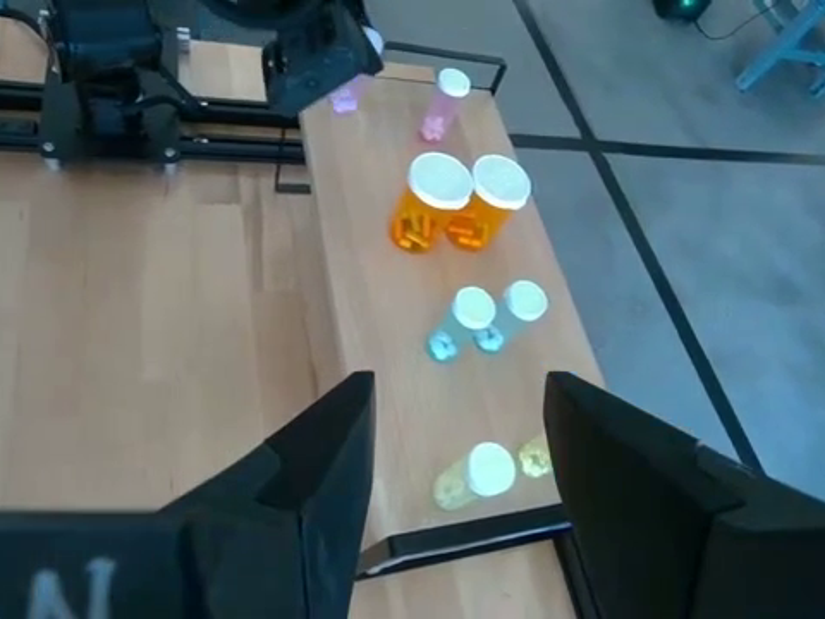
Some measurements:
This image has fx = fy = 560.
Q: In the displayed image, does the pink bottle at (454, 85) lie down or up relative to the white cap at (502, 183)?
A: up
Q: Which is it for the pink bottle at (454, 85) to reach the yellowish bottle at (480, 475): farther from the camera, or closer to it?
A: closer
Q: Quick check: is the yellowish bottle at (480, 475) left or right of the hand in the frame?
A: right
Q: From the camera's view, is my hand to the right of the white cap at (502, 183)?
A: no
Q: As seen in the frame, should the white cap at (502, 183) be carried up or down to reach the yellowish bottle at (480, 475)?
A: down
